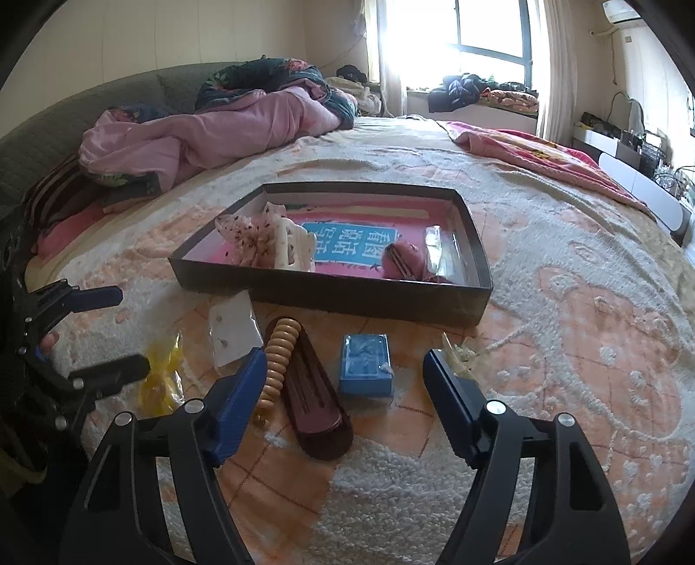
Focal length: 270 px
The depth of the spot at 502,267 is 25.5cm.
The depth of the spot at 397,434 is 13.1cm.
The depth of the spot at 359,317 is 21.3cm.
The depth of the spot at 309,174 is 53.9cm.
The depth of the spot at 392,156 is 61.5cm.
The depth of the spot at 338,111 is 104.9cm.
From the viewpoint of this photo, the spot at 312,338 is 19.7cm away.
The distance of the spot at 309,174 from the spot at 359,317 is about 42.9cm.
